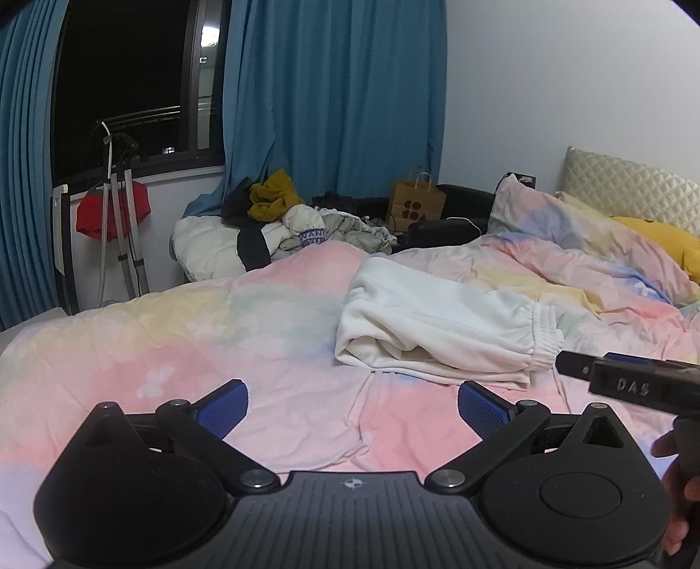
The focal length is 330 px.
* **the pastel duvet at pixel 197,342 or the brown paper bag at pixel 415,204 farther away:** brown paper bag
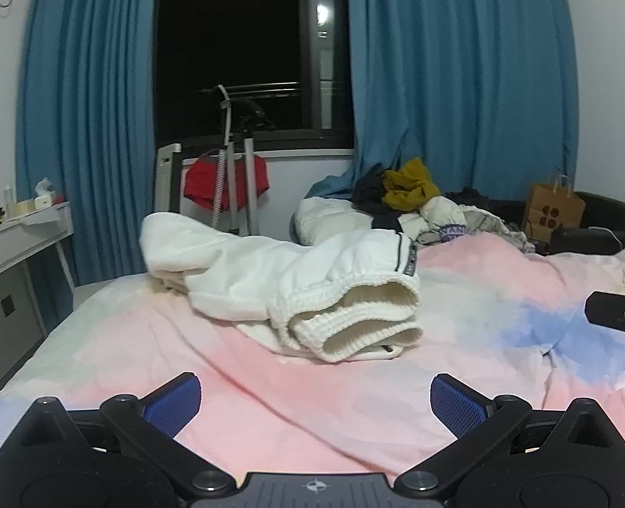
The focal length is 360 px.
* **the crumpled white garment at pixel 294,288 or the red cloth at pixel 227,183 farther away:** red cloth
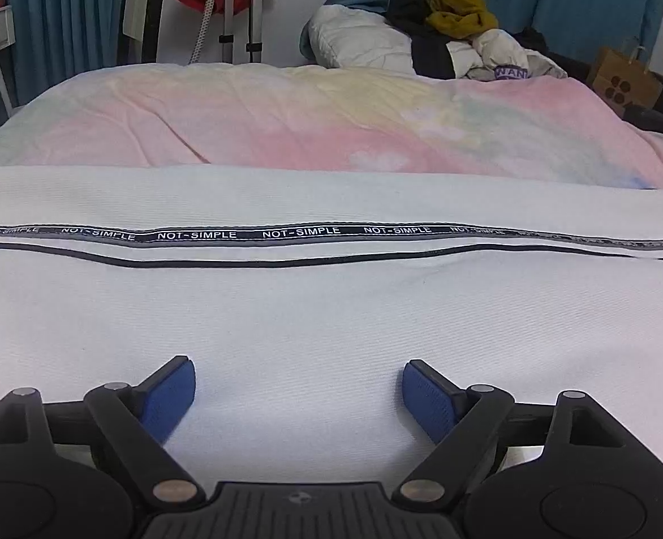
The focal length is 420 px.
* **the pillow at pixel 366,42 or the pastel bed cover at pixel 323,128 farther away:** pillow
